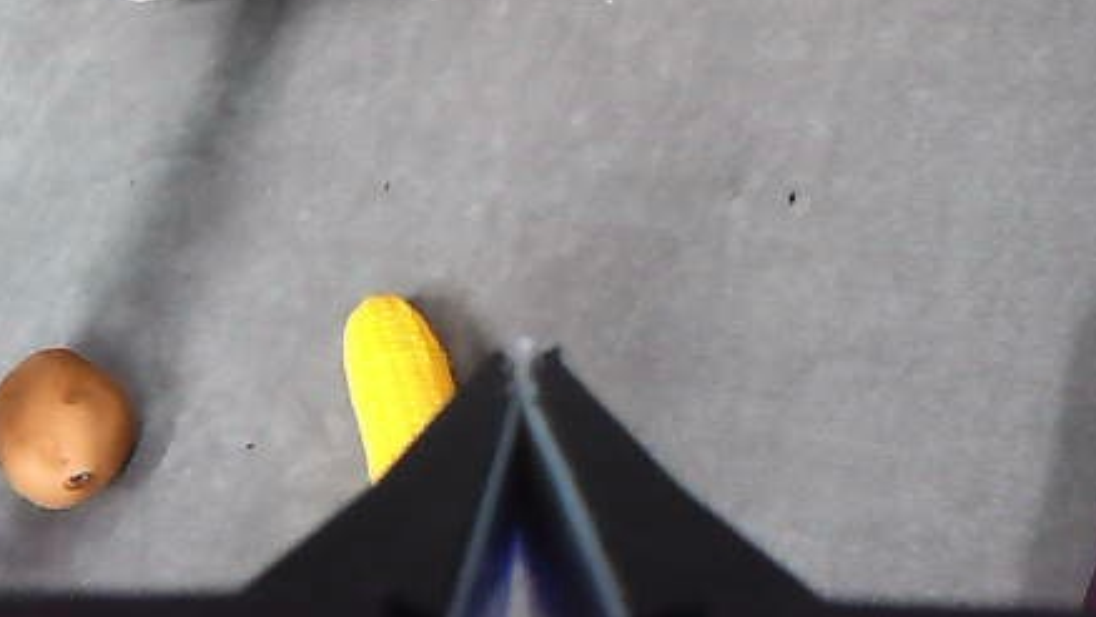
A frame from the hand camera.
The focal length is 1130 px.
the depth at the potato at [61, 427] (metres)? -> 0.536m
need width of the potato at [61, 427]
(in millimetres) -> 78mm
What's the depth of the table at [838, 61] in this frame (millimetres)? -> 442mm
